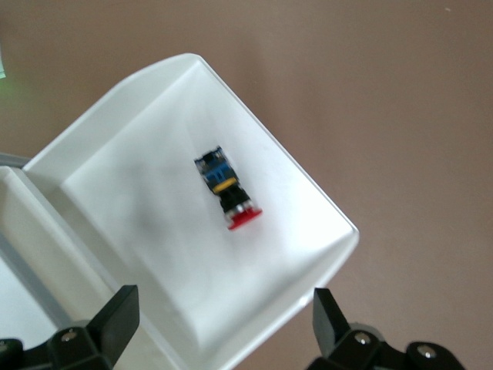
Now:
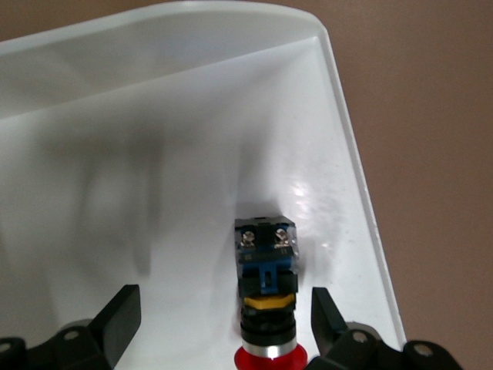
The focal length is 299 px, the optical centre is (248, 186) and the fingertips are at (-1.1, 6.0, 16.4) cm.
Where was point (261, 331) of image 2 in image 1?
[230, 201]
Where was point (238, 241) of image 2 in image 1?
[199, 169]
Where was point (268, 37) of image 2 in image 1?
[174, 73]
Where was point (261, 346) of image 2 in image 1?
[233, 207]
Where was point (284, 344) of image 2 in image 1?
[243, 202]
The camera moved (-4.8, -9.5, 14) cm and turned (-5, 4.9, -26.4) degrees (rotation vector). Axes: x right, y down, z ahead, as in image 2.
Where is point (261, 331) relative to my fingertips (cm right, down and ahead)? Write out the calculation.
Match in image 1: (230, 201)
Lens distortion: small
With the camera's turn undone = (230, 201) rotated by (5, -4.9, 26.4) degrees = (206, 160)
Parallax in y = 160 - 331 = -171 px
Pixels from centre = 160 - 186 = -26 px
Depth = (focal length * move down - pixels from centre * move ahead) / parallax = (299 * (-9.5) - (-26) * 14) / (-171) = (-2840.5 - (-364)) / (-171) = -2476.5 / (-171) = 14.5 cm
Right of the camera = (x - centre x) * depth / focal length = (261 - 248) * 14.5 / 299 = 0.6 cm
Down from the camera = (y - centre y) * depth / focal length = (331 - 186) * 14.5 / 299 = 7.0 cm
From the fingertips = (right, down, depth) - fingertips = (0.6, 7.0, 14.5) - (-1.1, 6.0, 16.4) = (1.7, 1.0, -1.9) cm
Between the fingers? yes
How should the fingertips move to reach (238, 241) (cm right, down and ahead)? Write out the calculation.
Match in image 1: (199, 169)
Lens distortion: small
With the camera's turn undone = (199, 169) rotated by (5, -4.9, 26.4) degrees = (192, 116)
Parallax in y = 116 - 241 = -125 px
Pixels from centre = 116 - 186 = -70 px
Depth = (focal length * move down - pixels from centre * move ahead) / parallax = (299 * (-9.5) - (-70) * 14) / (-125) = (-2840.5 - (-980)) / (-125) = -1860.5 / (-125) = 14.9 cm
Right of the camera = (x - centre x) * depth / focal length = (238 - 248) * 14.9 / 299 = -0.5 cm
Down from the camera = (y - centre y) * depth / focal length = (241 - 186) * 14.9 / 299 = 2.7 cm
From the fingertips = (right, down, depth) - fingertips = (-0.5, 2.7, 14.9) - (-1.1, 6.0, 16.4) = (0.6, -3.3, -1.5) cm
Between the fingers? no
